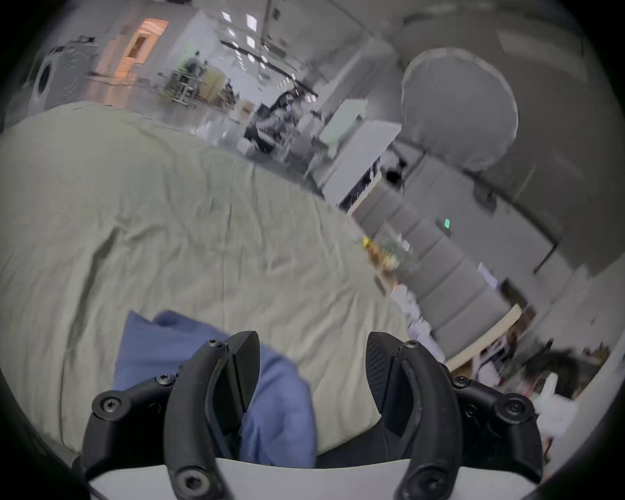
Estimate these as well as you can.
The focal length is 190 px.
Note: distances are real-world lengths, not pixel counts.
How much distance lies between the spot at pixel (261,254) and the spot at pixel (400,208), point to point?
91.2 cm
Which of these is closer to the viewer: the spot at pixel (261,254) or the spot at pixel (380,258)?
the spot at pixel (261,254)
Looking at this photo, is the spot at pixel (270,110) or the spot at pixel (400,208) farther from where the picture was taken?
the spot at pixel (270,110)
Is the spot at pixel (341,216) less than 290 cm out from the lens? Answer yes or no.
yes
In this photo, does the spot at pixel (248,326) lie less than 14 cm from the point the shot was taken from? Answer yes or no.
no
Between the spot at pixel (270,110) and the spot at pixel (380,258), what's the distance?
404.4 cm
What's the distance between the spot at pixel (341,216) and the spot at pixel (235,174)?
80.5 cm
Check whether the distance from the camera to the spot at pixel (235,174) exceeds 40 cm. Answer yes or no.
yes
